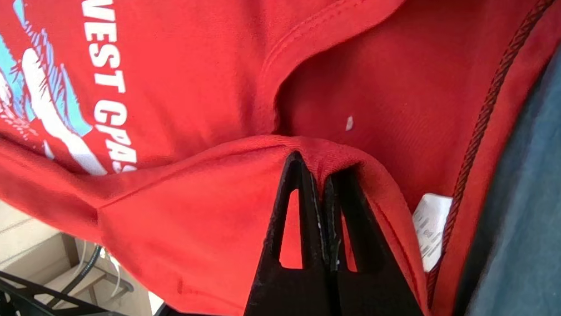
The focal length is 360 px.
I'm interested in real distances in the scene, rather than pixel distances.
**What's the straight distance from point column 382, row 186 over to point column 95, row 176?**
21 cm

**Which of point column 362, row 35 and point column 557, row 87 is the camera farther from?**
Point column 362, row 35

**How much distance separates the camera from point column 95, row 176?**
26 cm

**Looking at this photo, what's the depth of point column 440, row 140?**
13 cm

